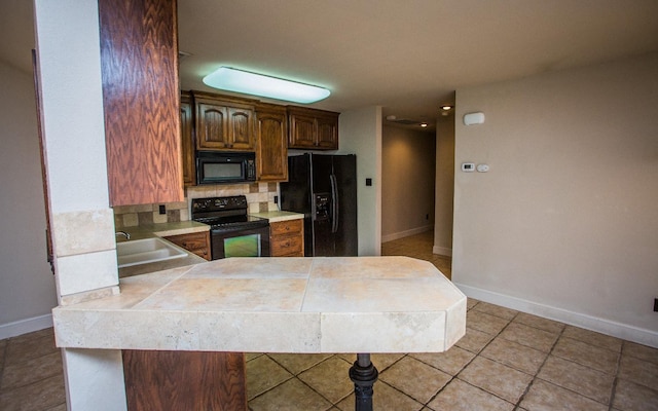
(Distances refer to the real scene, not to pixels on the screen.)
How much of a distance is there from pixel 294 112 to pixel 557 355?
3632 mm

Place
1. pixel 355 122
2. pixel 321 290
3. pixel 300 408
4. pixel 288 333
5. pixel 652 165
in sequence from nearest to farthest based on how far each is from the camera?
1. pixel 288 333
2. pixel 321 290
3. pixel 300 408
4. pixel 652 165
5. pixel 355 122

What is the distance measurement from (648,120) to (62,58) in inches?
143

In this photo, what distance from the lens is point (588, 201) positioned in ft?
9.37

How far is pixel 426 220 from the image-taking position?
7301 mm

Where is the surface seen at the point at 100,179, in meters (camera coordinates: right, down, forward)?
(-0.79, -0.09, 1.15)

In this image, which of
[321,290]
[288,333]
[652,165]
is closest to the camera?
[288,333]

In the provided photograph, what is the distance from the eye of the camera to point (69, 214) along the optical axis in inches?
43.6

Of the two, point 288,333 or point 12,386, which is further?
point 12,386

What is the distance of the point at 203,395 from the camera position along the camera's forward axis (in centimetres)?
149

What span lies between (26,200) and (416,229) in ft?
20.2

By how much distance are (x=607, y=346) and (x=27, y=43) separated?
191 inches

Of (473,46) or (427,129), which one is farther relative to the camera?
(427,129)

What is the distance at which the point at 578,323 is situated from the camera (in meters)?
2.97

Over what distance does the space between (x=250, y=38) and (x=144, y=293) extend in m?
1.67

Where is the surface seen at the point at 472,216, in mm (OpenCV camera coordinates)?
(1555, 117, 3598)

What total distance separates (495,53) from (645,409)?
2467mm

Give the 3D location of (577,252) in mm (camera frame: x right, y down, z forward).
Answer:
(2202, 415, 2943)

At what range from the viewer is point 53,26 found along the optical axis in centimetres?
104

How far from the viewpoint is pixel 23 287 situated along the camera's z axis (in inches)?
118

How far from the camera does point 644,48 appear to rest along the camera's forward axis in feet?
7.96

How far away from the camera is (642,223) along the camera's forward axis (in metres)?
2.62
